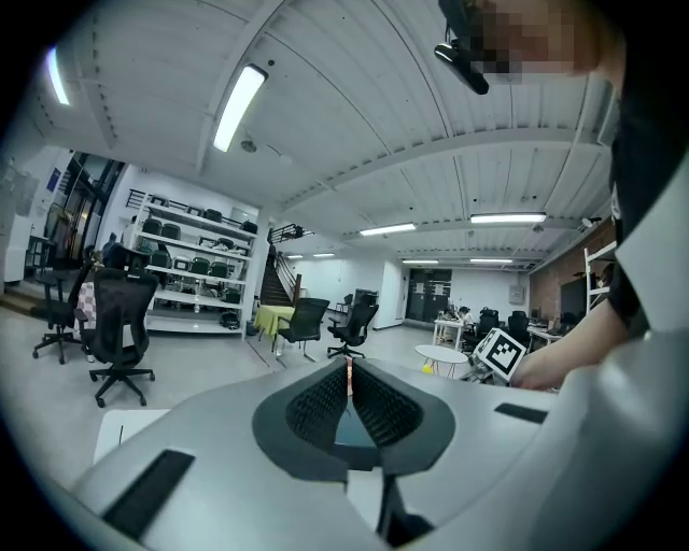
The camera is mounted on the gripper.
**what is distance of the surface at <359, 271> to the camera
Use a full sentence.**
The z-distance from the camera to the surface at <359, 271> is 5.49 m.

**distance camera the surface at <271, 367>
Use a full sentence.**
From the lens, the surface at <271, 367> is about 1.89 m away.

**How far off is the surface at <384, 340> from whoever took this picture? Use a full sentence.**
The distance between the lens and the surface at <384, 340> is 4.02 m.

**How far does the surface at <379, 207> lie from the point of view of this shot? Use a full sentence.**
The camera sees the surface at <379, 207> at a depth of 3.16 m.

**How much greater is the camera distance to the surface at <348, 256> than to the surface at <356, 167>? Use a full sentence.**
With the surface at <356, 167> set to zero depth, the surface at <348, 256> sits at 3.59 m.

